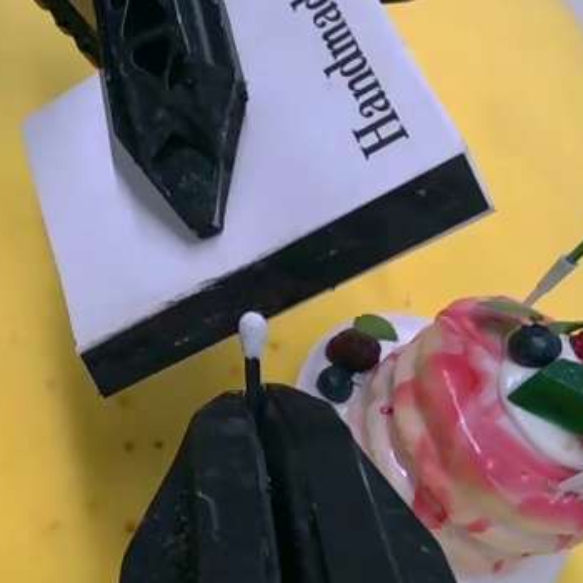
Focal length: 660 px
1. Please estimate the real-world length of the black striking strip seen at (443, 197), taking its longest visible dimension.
My estimate is 3.2 inches.
